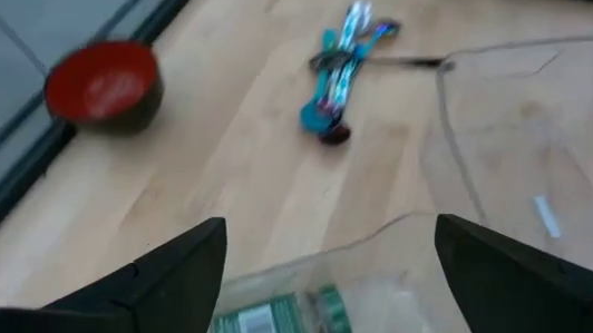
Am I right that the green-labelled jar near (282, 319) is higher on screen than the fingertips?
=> no
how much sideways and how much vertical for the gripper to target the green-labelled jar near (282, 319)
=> left by 0.019 m / down by 0.135 m
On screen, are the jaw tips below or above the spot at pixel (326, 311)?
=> above
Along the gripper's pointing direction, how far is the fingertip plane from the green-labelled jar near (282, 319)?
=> 0.105 m
